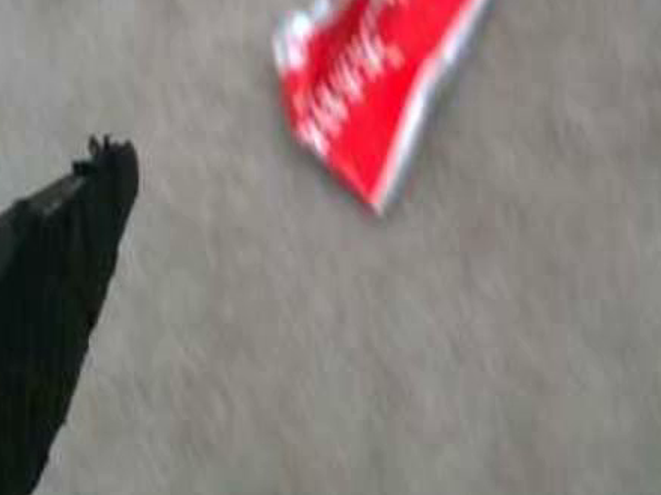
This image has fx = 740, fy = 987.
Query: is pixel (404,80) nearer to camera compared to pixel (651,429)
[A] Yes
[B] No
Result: B
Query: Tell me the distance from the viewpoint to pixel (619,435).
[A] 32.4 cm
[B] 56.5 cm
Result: A
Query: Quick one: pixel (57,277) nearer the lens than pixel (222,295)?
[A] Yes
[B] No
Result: A
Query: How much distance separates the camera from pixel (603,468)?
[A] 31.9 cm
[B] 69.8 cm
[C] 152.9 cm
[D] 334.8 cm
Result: A
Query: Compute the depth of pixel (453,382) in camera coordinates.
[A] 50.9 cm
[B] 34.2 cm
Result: B
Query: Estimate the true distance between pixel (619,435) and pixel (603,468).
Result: 1.5 cm
